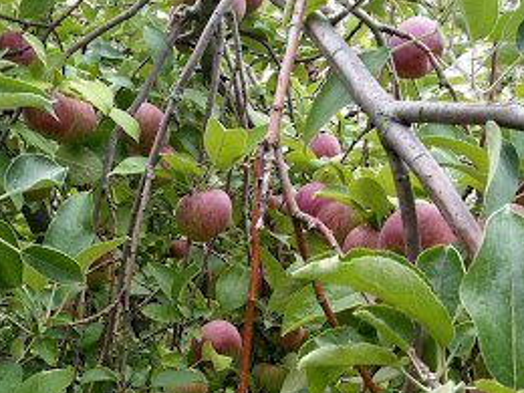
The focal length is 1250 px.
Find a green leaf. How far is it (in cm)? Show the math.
Position in the image: (385, 285)
Opposite edges: (313, 260), (450, 317)
Size in pixels = √((450 − 313)² + (317 − 260)²) = 148 px
Actual size ≈ 8.9 cm
Depth = focal length × actual size ÷ size in pixels = 1250 × 8.9 ÷ 148 = 75.2 cm
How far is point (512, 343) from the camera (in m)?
0.731
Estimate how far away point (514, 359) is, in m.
0.730
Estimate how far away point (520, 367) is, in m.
0.732
